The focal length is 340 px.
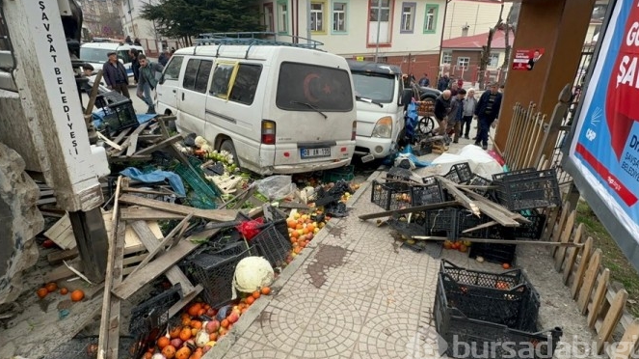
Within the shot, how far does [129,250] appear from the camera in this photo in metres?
3.41

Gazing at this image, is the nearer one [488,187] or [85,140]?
[85,140]

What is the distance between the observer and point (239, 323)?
302 centimetres

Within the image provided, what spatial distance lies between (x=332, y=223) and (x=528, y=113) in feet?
13.5

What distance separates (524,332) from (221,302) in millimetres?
2628

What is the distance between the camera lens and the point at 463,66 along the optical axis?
34209 mm

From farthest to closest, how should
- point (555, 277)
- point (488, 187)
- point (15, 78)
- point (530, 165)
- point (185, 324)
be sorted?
point (530, 165) > point (488, 187) > point (555, 277) > point (185, 324) > point (15, 78)

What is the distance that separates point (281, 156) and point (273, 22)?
19.0 m

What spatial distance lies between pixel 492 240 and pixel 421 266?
85 centimetres

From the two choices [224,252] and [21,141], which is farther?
[224,252]

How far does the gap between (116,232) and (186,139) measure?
395 centimetres

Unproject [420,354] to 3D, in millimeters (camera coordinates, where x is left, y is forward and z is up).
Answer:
(-842, 2838, -1459)

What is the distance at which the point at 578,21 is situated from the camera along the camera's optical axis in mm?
6434

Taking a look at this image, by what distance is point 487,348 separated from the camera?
2761mm

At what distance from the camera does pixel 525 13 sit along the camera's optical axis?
7.38 m

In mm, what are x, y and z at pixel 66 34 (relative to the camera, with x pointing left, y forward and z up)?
(2186, 2872, 1255)

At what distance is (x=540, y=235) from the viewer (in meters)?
4.46

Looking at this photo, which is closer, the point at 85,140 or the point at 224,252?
the point at 85,140

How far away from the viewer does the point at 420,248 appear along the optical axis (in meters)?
4.42

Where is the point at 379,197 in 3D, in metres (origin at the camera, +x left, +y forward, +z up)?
(-0.98, 5.57, -0.29)

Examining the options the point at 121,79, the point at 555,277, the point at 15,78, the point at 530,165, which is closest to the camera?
the point at 15,78

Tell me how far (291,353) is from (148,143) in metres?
4.46

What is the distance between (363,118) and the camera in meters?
7.17
